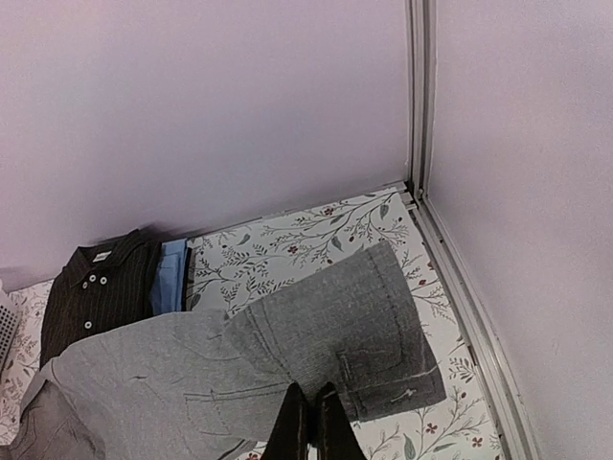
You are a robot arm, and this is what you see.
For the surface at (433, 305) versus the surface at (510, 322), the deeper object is the surface at (433, 305).
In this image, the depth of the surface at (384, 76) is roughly 415 mm.
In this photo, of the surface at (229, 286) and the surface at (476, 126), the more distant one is the surface at (229, 286).
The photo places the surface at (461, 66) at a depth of 322 mm.
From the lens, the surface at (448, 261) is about 455 mm away.
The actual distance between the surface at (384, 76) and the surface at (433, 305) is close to 325 mm.
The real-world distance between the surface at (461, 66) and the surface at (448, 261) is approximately 275 mm.
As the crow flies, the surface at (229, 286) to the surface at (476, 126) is 419 mm.
